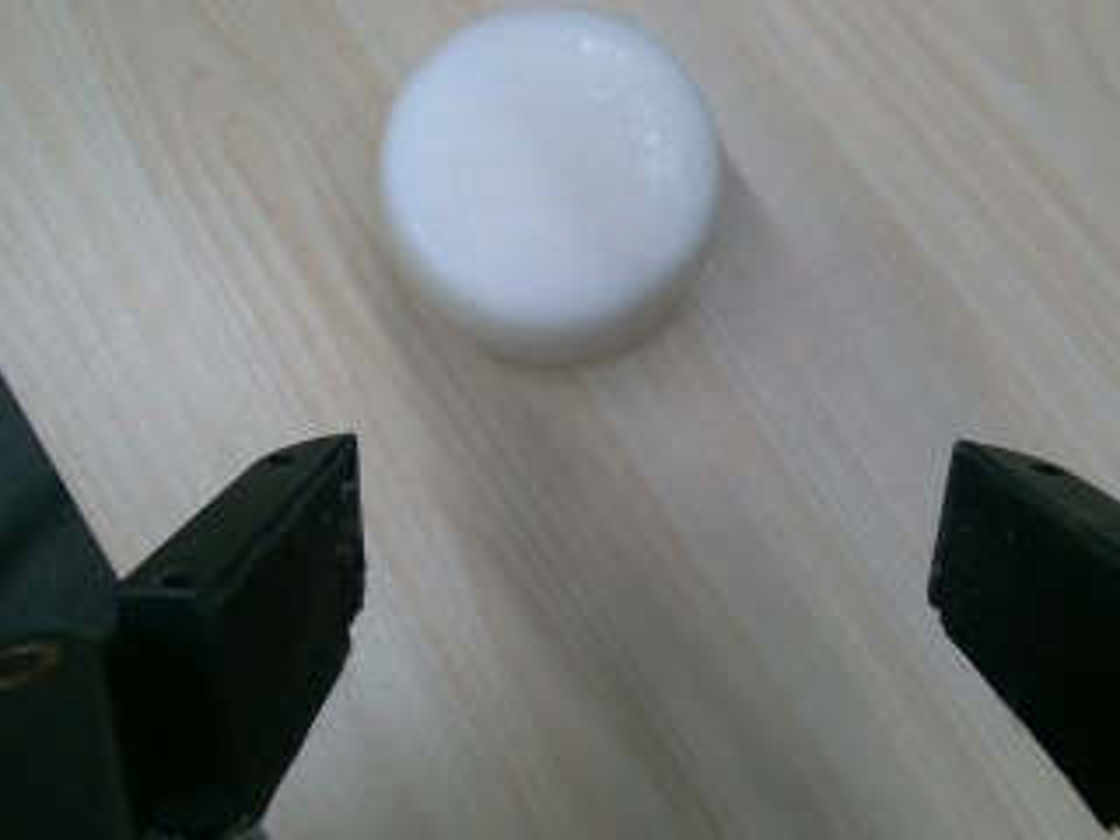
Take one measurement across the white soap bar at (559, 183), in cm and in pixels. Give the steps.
Physical size ≈ 6.1 cm
Edges: (383, 183), (719, 183)
Size in the image = 719 - 383 = 336 px
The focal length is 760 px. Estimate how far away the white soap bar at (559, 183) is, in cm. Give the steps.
Depth = focal length * physical size / size in the image = 760 * 6.1 / 336 = 13.8 cm
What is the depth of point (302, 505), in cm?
7.8
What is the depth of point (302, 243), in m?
0.171
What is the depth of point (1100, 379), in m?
0.173
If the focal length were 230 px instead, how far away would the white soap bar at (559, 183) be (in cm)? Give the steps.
Depth = focal length * physical size / size in the image = 230 * 6.1 / 336 = 4.2 cm
